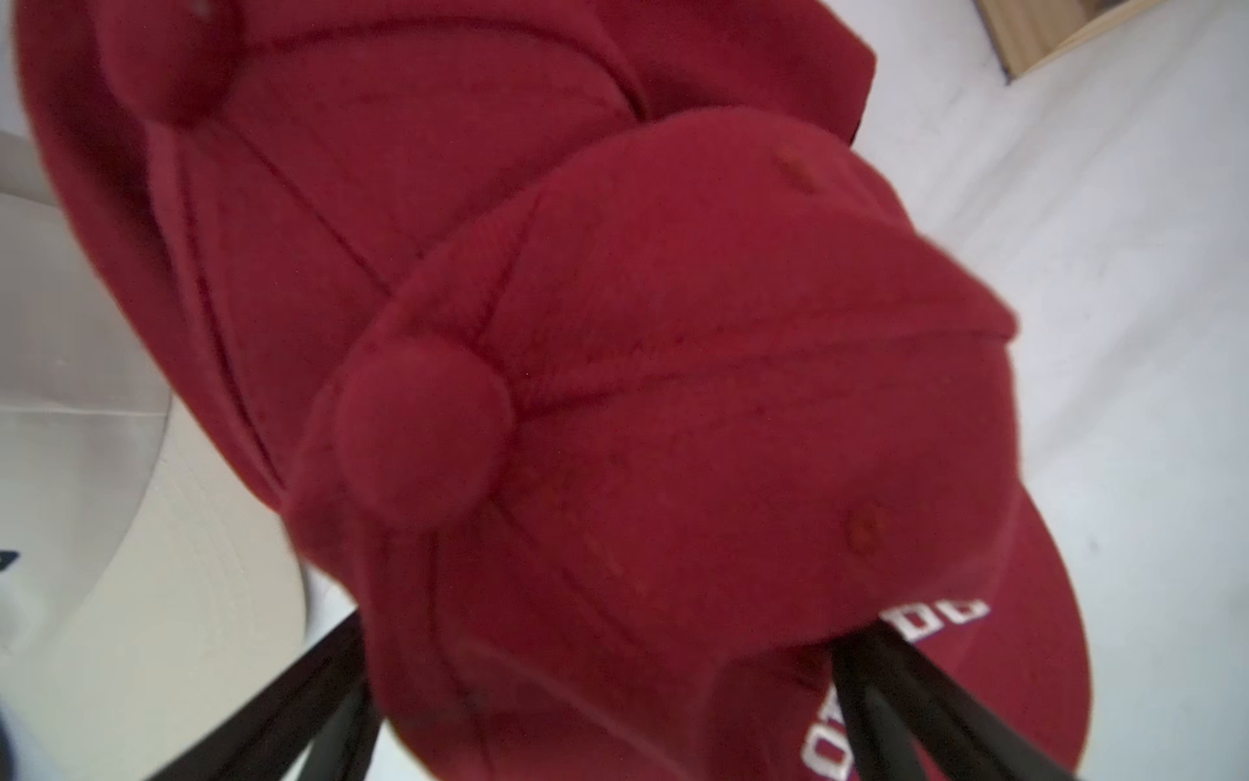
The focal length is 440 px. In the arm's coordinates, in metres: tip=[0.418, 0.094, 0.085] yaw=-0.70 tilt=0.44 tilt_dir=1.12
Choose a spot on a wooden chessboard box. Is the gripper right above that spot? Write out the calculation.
Wooden chessboard box: at (1034, 28)
Where the gripper would land: (633, 510)
Error right in the image ≈ 0.120 m
Error up in the image ≈ 0.147 m
Image right, in the arm's axes = (cos(yaw), sin(yaw)) = (cos(-0.70), sin(-0.70)) = (0.765, -0.644)
Image up, in the arm's axes = (-sin(yaw), cos(yaw)) = (0.644, 0.765)
Move = error right · image right + error up · image up = 0.120 · (0.765, -0.644) + 0.147 · (0.644, 0.765) = (0.186, 0.035) m
Target = tip + move = (0.418, 0.094) + (0.186, 0.035) = (0.604, 0.129) m
Distance to move = √(0.186² + 0.035²) = 0.189 m
Lined up (within 0.02 m)? 0.189 ≥ 0.02, so no
